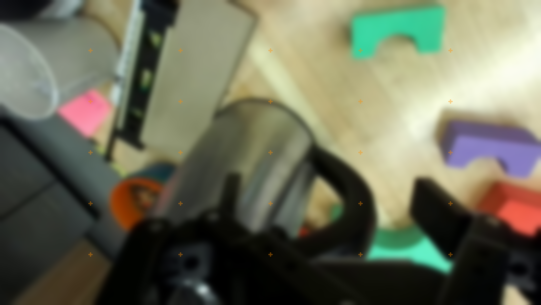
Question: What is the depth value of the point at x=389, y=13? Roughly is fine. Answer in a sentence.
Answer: In camera coordinates, the point at x=389, y=13 has a depth of 11 inches.

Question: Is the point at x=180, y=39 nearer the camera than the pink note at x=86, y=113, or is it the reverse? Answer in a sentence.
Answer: Checking the point at x=180, y=39 against the pink note at x=86, y=113, the one with less depth is the point at x=180, y=39.

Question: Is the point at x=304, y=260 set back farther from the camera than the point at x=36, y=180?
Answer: No

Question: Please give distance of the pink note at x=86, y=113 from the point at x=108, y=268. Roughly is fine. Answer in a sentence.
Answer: Between the pink note at x=86, y=113 and the point at x=108, y=268, the distance is 97 inches.

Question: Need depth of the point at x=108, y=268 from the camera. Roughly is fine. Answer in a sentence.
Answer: Seen from the camera, the point at x=108, y=268 lies at a depth of 98 inches.

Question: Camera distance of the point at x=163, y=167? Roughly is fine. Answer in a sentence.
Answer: The point at x=163, y=167 sits 19 inches from the camera.

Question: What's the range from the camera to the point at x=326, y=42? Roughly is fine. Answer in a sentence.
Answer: From the lens, the point at x=326, y=42 is about 13 inches away.

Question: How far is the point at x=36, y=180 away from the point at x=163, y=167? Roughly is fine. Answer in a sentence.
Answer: The actual distance between the point at x=36, y=180 and the point at x=163, y=167 is close to 89 inches.

